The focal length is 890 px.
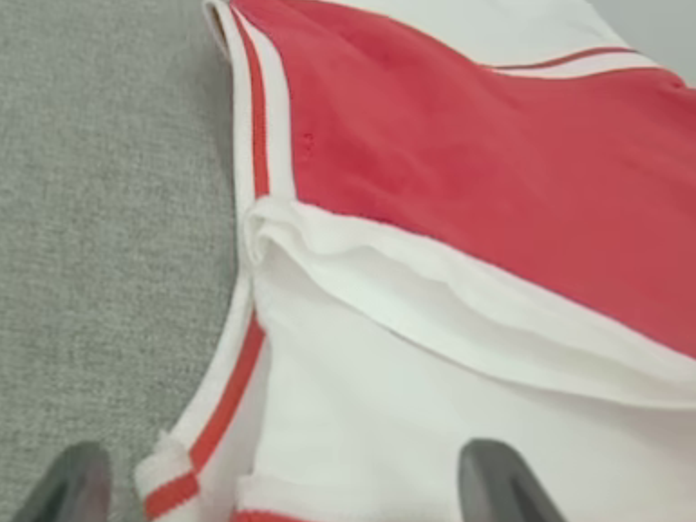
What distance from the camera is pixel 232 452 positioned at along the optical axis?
0.469 feet

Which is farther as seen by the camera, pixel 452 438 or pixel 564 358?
pixel 564 358

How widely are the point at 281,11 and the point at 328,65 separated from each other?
0.033 meters

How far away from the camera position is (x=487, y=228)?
8.69 inches

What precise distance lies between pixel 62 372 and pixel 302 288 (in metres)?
0.052

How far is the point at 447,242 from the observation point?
0.680ft

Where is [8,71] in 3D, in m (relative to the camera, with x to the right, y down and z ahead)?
(-0.083, -0.046, 0.218)

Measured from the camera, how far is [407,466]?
146mm

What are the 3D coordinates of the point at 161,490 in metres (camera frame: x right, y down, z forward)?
(-0.029, 0.036, 0.132)

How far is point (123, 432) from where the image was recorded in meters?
0.141

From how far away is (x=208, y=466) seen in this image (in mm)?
140

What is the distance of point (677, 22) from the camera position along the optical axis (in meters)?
0.591

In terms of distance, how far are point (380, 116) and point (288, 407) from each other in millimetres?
119

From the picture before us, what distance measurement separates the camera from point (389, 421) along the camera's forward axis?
15.4 centimetres

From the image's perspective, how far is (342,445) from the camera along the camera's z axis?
145mm

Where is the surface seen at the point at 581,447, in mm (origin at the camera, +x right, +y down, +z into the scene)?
(45, 36, 167)

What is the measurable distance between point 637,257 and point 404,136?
69 millimetres

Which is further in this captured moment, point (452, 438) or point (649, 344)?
point (649, 344)

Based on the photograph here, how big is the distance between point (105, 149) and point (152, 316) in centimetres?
5.6

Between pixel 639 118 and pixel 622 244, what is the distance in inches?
3.84
